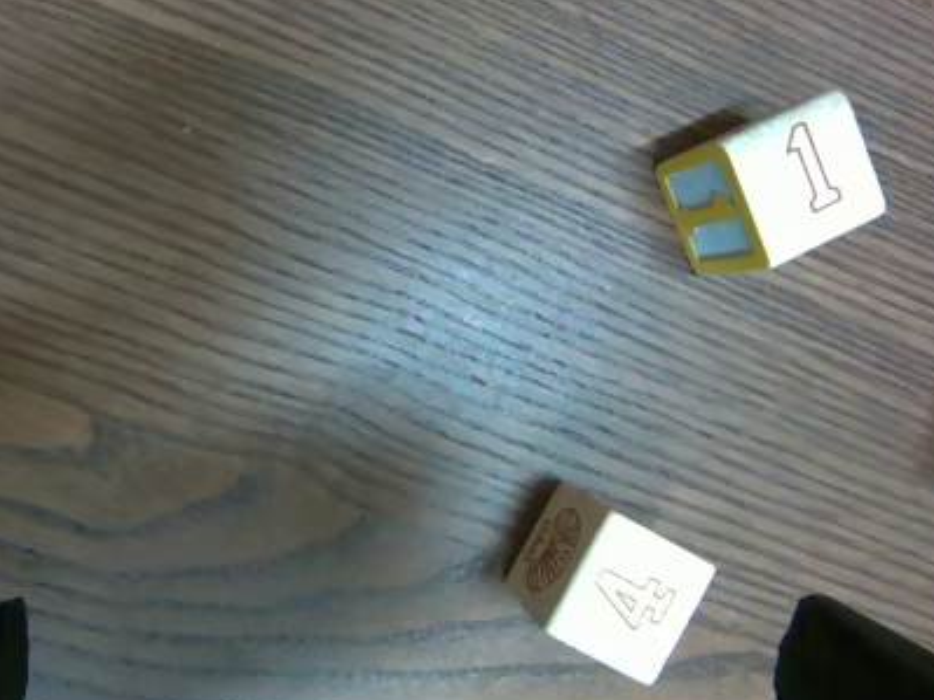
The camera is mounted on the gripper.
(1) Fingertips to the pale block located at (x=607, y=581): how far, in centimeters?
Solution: Roughly 8.5 cm
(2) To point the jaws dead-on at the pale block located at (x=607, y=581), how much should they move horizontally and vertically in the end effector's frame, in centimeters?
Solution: Right by 5.1 cm and down by 4.0 cm
